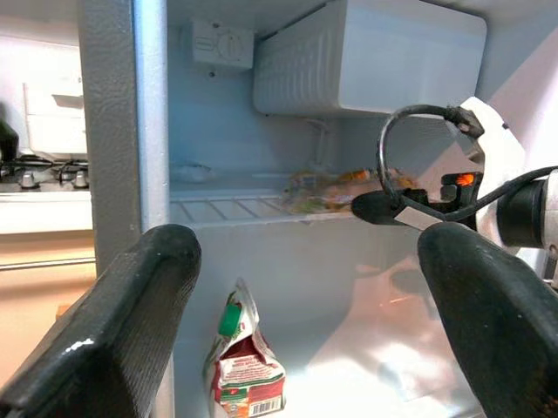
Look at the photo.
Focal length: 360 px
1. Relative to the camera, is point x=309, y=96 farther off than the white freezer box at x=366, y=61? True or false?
True.
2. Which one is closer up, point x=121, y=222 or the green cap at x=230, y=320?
Point x=121, y=222.
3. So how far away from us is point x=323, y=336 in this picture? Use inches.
17.3 inches.
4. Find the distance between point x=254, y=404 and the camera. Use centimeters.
32.8 centimeters.
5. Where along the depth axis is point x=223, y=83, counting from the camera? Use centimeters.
50.6 centimeters.
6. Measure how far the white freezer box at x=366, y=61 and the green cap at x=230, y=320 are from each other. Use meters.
0.280 meters.
